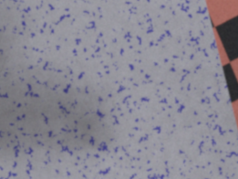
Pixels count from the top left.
Prompt: Distance of the spot at pixel x=6, y=133 from camera < 13 inches? Write 1 for yes and 0 for no.
Response: 1

Prompt: How far from the camera would you say the spot at pixel x=98, y=16 is? Use a full sentence.
Response: From the viewpoint of this photo, the spot at pixel x=98, y=16 is 6.7 inches away.

Prompt: Please report the distance between the lens and the spot at pixel x=117, y=59. Use a full sentence.
Response: From where the picture was taken, the spot at pixel x=117, y=59 is about 6.7 inches away.

Prompt: How far back from the lens is the spot at pixel x=141, y=131? Use a full sentence.
Response: The picture puts the spot at pixel x=141, y=131 at a depth of 6.8 inches.

Prompt: Estimate how far from the lens the spot at pixel x=119, y=65 is. Use a full sentence.
Response: The distance between the camera and the spot at pixel x=119, y=65 comes out to 6.8 inches.

Prompt: What distance separates the spot at pixel x=146, y=36 from the camera? Use a full sentence.
Response: Along the camera's viewing axis, the spot at pixel x=146, y=36 is 6.8 inches out.

Prompt: how far away is the spot at pixel x=147, y=57 from the camera in this shot
Use a full sentence.
Response: In camera coordinates, the spot at pixel x=147, y=57 has a depth of 6.8 inches.

